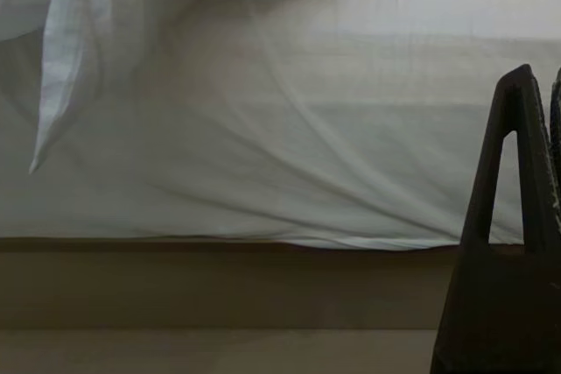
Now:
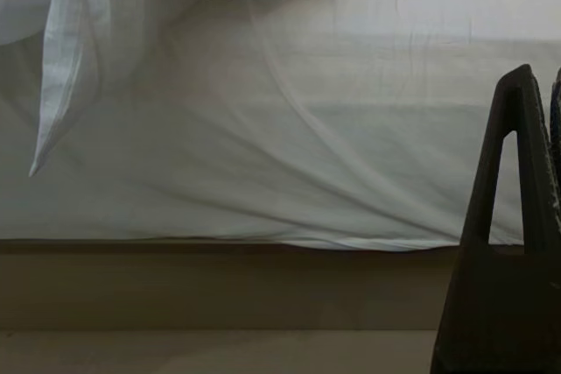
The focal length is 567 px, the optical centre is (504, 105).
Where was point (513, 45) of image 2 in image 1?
[513, 45]
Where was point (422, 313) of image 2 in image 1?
[423, 312]
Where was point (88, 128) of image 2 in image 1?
[89, 126]
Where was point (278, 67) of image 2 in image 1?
[279, 65]
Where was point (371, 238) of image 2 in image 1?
[372, 237]
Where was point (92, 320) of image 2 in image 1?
[92, 318]
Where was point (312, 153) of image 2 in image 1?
[312, 152]
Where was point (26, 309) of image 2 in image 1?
[27, 307]
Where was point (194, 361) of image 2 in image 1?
[195, 360]
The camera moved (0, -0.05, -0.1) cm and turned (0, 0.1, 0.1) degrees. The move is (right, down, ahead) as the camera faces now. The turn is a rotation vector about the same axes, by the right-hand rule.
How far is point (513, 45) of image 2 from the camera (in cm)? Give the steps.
Match in image 1: (513, 45)
Lens distortion: small
With the camera's turn undone = (513, 45) rotated by (0, -0.1, -0.1) degrees = (512, 45)
Parallax in x = 512 - 513 = -1 px, too small to triangulate
Estimated depth ≈ 44.8 cm
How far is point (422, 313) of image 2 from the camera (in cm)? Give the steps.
Match in image 1: (423, 312)
Lens distortion: small
With the camera's turn undone = (423, 312) rotated by (0, -0.1, -0.1) degrees = (422, 312)
Parallax in y = 312 - 313 = -1 px, too small to triangulate
Estimated depth ≈ 78.6 cm
